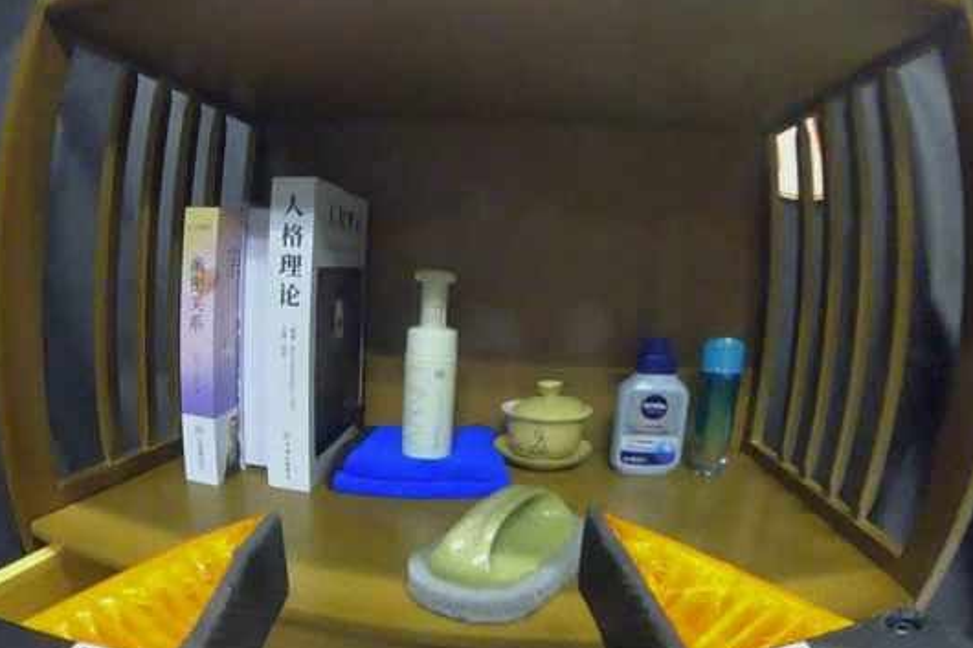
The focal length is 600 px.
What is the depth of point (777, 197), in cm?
50.8
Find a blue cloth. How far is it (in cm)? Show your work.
Location: (386, 472)
Endpoints: (342, 462), (505, 462)
Size in the image = 505 - 342 = 163 px
Real size ~ 12.9 cm
Depth = focal length * real size / size in the image = 600 * 12.9 / 163 = 47.5 cm
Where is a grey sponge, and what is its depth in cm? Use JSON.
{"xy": [459, 601], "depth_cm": 26.0}
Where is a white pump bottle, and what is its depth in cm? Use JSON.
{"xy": [426, 390], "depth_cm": 49.5}
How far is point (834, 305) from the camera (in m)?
0.39
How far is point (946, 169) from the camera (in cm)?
81.5
